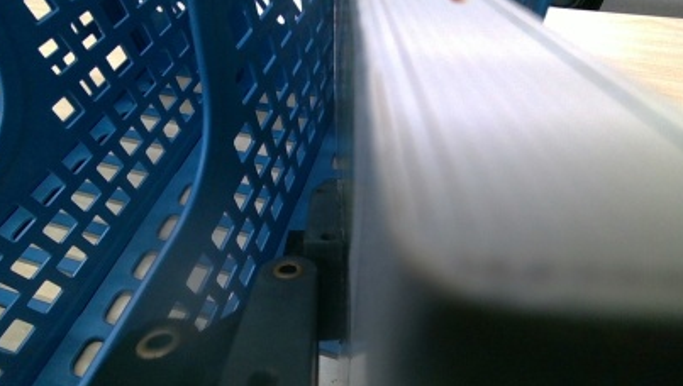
The spot at x=638, y=26 is how far from the camera? [cm]

32.3

Judging from the image, how far is the spot at x=102, y=210 from the spot at x=200, y=115? [cm]

9.3

What is the true 3D distance from the spot at x=111, y=188 to the spot at x=638, y=26? [cm]

42.9

Where along the depth axis is the spot at x=321, y=134, counting from the camera? [cm]

23.9

How distant is the spot at x=321, y=134 from the spot at x=185, y=44? [cm]

10.1

